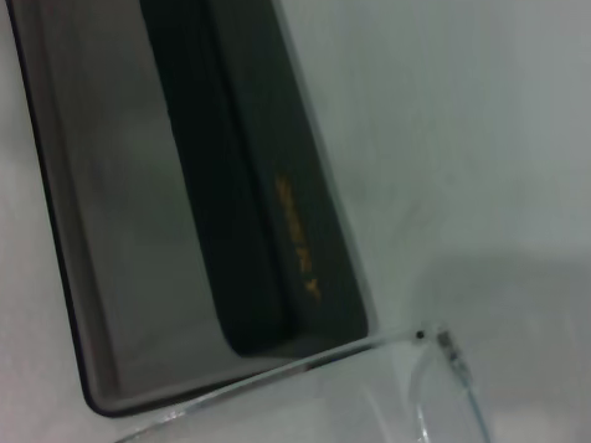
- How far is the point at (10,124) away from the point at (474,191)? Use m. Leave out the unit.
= 0.155
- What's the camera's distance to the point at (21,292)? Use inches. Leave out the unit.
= 9.1
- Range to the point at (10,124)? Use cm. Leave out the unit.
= 24.9
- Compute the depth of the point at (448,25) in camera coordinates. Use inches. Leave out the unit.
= 11.0
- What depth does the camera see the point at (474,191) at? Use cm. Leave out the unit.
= 25.8
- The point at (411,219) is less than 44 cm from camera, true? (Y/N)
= Y
